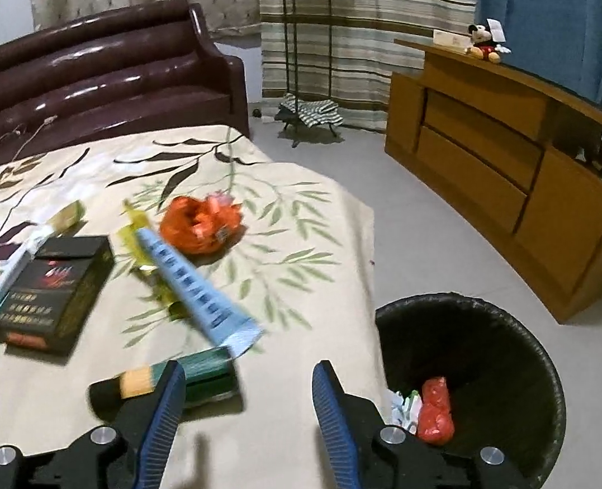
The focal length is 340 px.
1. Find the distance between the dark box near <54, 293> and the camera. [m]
roughly 0.163 m
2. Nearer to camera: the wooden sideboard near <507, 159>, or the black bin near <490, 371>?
the black bin
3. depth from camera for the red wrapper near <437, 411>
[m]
roughly 0.347 m
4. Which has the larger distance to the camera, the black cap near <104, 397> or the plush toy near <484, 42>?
the plush toy
